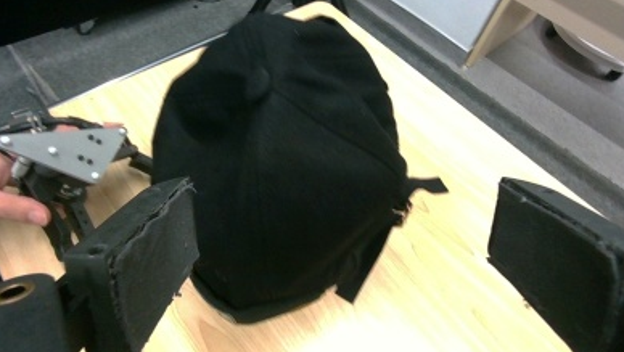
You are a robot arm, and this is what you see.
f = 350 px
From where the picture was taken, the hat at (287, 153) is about 16.3 centimetres away.
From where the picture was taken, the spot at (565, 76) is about 154.9 centimetres away.
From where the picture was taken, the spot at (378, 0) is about 163.0 centimetres away.
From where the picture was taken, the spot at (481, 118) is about 136.5 centimetres away.
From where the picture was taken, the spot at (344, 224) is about 18.6 centimetres away.
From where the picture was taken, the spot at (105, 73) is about 128.9 centimetres away.
